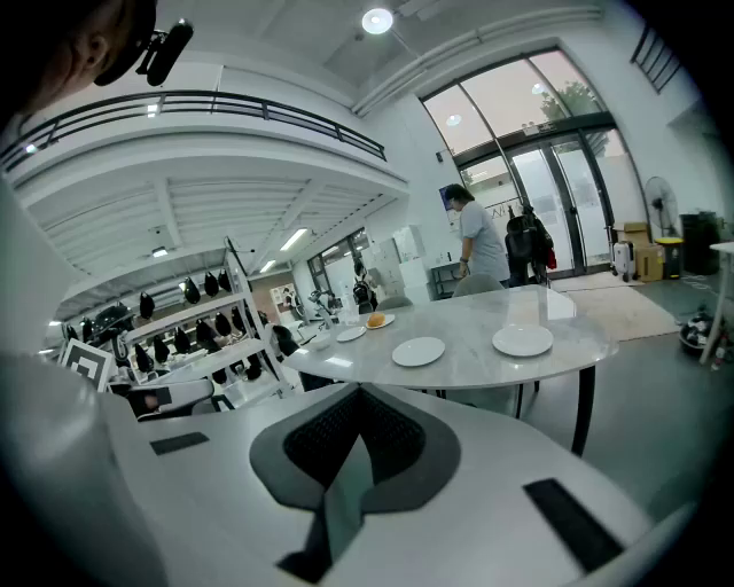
Quick one: depth of the spot at (395, 154)?
Maybe 3.07 m.
Checking: how far is the spot at (504, 257) from my camera right now?
Close to 1.24 m.
Of the two, the spot at (359, 203) and the spot at (288, 302), which is closest to the camera?
the spot at (359, 203)
Estimate how far from the lens the spot at (242, 394) is.
Close to 1.15 m.
How far off is the spot at (242, 394) from the spot at (225, 193)?
About 2.34 m apart.
What's the front-to-back distance from the spot at (225, 193) to the spot at (496, 212), relative to the camera?
I'd say 0.73 m.
How far off is the spot at (359, 203) from the spot at (496, 212)?
Roughly 2.80 m in a straight line.
